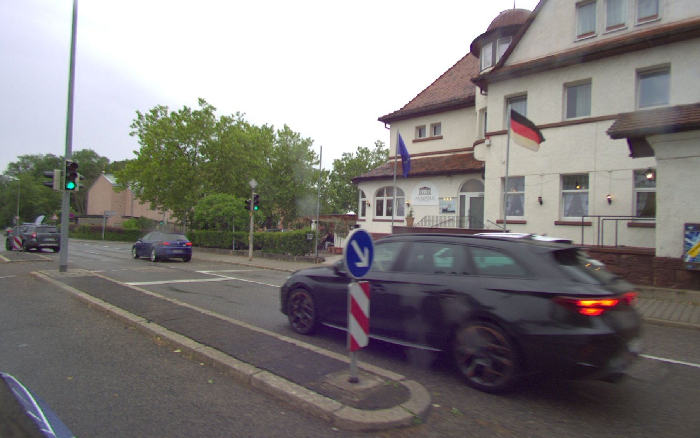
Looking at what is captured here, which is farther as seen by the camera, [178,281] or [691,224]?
[178,281]

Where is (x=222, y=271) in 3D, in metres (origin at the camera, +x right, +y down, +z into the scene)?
(-5.25, 2.07, 15.80)

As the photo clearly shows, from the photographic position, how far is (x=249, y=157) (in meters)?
30.5

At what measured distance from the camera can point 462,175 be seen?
18.6 meters

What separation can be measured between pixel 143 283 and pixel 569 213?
597 inches

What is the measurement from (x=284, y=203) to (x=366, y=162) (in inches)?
950

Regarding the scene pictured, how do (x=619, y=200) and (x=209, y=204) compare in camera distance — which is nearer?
(x=619, y=200)

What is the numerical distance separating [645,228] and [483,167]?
6216mm

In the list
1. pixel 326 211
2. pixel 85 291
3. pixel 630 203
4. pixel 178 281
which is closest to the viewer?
pixel 85 291

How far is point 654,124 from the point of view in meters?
9.21

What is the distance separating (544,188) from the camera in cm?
1557

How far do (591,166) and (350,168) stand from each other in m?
42.1

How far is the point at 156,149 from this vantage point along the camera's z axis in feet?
90.0

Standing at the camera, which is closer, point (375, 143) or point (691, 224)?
point (691, 224)

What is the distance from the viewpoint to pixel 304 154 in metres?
36.4

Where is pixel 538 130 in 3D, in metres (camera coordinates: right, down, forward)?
(5.84, -2.67, 12.05)

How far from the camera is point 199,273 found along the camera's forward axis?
13.9 metres

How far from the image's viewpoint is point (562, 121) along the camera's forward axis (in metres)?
15.4

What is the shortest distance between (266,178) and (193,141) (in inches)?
352

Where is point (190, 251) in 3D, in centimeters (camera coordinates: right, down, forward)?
(-733, 145, 1759)

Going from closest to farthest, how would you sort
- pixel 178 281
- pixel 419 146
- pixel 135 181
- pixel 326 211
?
pixel 178 281 → pixel 419 146 → pixel 135 181 → pixel 326 211

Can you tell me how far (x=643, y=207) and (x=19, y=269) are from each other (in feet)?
72.4

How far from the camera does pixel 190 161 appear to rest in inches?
1072
